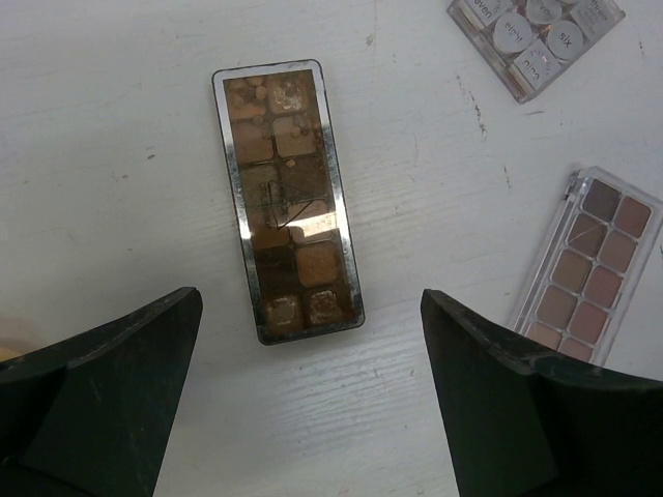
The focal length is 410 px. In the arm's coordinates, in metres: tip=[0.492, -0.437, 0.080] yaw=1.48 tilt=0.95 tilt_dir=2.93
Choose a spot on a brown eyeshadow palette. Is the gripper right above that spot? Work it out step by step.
Brown eyeshadow palette: at (288, 201)
Spot straight below the gripper: (297, 292)
Offset right in the picture ≈ -0.005 m
Offset up in the picture ≈ 0.044 m
Picture right, in the arm's axes = (cos(yaw), sin(yaw)) = (cos(1.48), sin(1.48)) = (0.091, 0.996)
Picture up, in the arm's axes = (-sin(yaw), cos(yaw)) = (-0.996, 0.091)
Move = offset right × picture right + offset up × picture up = -0.005 × (0.091, 0.996) + 0.044 × (-0.996, 0.091) = (-0.044, -0.001) m
Target = tip + move = (0.492, -0.437) + (-0.044, -0.001) = (0.448, -0.438) m
Distance to move = √((-0.044)² + (-0.001)²) = 0.044 m
Lined up (within 0.02 m)? 0.044 ≥ 0.02, so no
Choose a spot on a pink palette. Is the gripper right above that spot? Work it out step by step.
Pink palette: at (596, 264)
Spot straight below the gripper: (297, 292)
Offset right in the picture ≈ 0.161 m
Offset up in the picture ≈ 0.014 m
Picture right, in the arm's axes = (cos(yaw), sin(yaw)) = (cos(1.48), sin(1.48)) = (0.091, 0.996)
Picture up, in the arm's axes = (-sin(yaw), cos(yaw)) = (-0.996, 0.091)
Move = offset right × picture right + offset up × picture up = 0.161 × (0.091, 0.996) + 0.014 × (-0.996, 0.091) = (0.001, 0.162) m
Target = tip + move = (0.492, -0.437) + (0.001, 0.162) = (0.493, -0.275) m
Distance to move = √(0.001² + 0.162²) = 0.162 m
Lined up (within 0.02 m)? 0.162 ≥ 0.02, so no
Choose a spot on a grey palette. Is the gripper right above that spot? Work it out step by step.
Grey palette: at (534, 36)
Spot straight below the gripper: (297, 292)
Offset right in the picture ≈ 0.123 m
Offset up in the picture ≈ 0.134 m
Picture right, in the arm's axes = (cos(yaw), sin(yaw)) = (cos(1.48), sin(1.48)) = (0.091, 0.996)
Picture up, in the arm's axes = (-sin(yaw), cos(yaw)) = (-0.996, 0.091)
Move = offset right × picture right + offset up × picture up = 0.123 × (0.091, 0.996) + 0.134 × (-0.996, 0.091) = (-0.122, 0.135) m
Target = tip + move = (0.492, -0.437) + (-0.122, 0.135) = (0.370, -0.302) m
Distance to move = √((-0.122)² + 0.135²) = 0.182 m
Lined up (within 0.02 m)? 0.182 ≥ 0.02, so no
